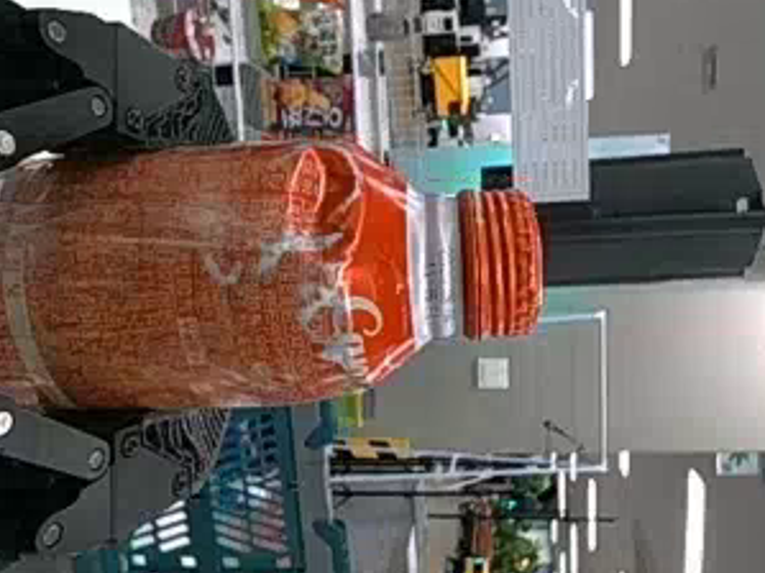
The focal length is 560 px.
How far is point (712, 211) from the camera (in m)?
1.373
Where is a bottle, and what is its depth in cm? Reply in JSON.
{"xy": [188, 277], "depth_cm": 12.3}
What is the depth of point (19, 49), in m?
0.113
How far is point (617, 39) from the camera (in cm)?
563.0
